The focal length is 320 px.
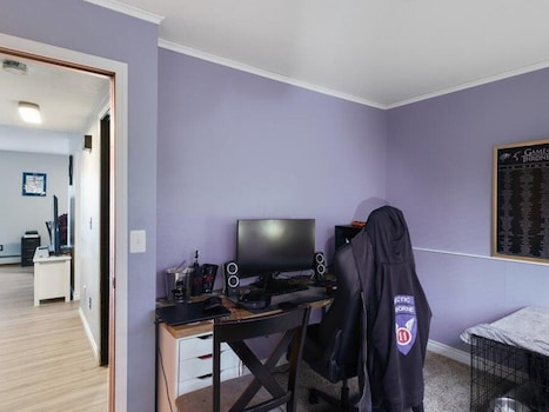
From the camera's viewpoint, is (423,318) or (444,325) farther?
(444,325)

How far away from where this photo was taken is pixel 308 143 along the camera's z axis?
9.98 feet

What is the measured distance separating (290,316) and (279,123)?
1.95 meters

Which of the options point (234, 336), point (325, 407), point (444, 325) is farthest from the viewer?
point (444, 325)

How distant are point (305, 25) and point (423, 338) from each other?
2.02 m

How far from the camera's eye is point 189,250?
243cm

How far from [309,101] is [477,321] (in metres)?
2.53

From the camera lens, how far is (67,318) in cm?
406

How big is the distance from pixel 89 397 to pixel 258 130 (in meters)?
2.42

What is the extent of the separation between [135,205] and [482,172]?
2.81m

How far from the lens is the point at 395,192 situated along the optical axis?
351cm

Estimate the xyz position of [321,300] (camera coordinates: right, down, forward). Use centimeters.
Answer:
(34, 68, 225)

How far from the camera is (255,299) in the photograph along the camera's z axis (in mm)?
2192

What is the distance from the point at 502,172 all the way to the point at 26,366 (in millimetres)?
4419

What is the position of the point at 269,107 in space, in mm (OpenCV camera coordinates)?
(-29, -848, 2798)

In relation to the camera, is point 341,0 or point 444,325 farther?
point 444,325

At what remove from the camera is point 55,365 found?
2920mm

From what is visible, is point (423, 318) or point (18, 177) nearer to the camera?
point (423, 318)

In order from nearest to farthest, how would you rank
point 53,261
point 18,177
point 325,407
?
point 325,407 → point 53,261 → point 18,177

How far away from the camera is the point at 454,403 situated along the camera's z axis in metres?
2.21

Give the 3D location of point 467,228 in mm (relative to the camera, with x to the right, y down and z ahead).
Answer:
(1799, 213, 2843)

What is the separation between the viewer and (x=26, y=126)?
444 cm

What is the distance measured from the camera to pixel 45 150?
6751mm
